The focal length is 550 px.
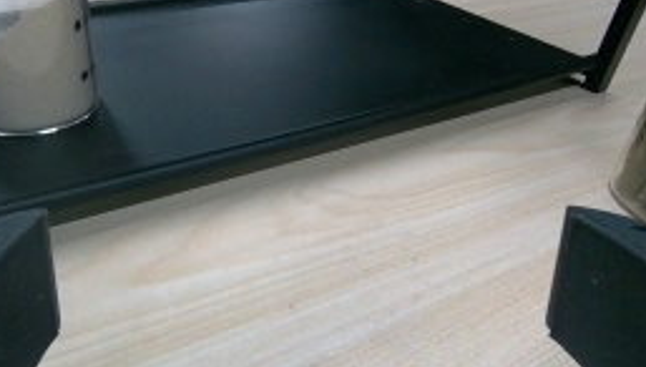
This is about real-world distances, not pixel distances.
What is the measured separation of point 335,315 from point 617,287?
101 mm

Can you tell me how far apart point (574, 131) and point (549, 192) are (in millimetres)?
66

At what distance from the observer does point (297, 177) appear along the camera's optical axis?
0.236 meters

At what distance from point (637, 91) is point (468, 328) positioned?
0.798 feet

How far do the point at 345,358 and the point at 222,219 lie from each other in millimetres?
74

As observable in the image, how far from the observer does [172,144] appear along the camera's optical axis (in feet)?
0.742

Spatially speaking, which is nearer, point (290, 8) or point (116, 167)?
point (116, 167)

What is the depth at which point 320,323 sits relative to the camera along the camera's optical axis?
171 millimetres

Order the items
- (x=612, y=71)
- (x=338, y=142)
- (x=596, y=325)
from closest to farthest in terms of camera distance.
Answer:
(x=596, y=325) → (x=338, y=142) → (x=612, y=71)

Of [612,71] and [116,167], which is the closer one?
[116,167]

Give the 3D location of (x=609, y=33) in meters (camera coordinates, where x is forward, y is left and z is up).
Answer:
(0.324, -0.158, 0.083)

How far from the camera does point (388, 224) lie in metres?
0.216

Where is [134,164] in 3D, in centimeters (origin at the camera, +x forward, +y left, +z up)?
(21.2, 7.6, 0.8)

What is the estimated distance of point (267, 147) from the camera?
0.225 metres

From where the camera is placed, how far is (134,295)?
0.562 ft

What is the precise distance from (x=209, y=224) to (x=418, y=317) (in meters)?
0.082

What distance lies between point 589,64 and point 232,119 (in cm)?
21.3

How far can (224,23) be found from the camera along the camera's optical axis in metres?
0.352

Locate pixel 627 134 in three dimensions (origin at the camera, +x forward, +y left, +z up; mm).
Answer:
(302, -155, 25)

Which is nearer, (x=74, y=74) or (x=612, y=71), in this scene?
(x=74, y=74)

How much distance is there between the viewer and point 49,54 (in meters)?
0.207

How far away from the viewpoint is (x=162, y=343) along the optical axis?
6.19 inches

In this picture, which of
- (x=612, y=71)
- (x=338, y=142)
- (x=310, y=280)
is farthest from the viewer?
(x=612, y=71)
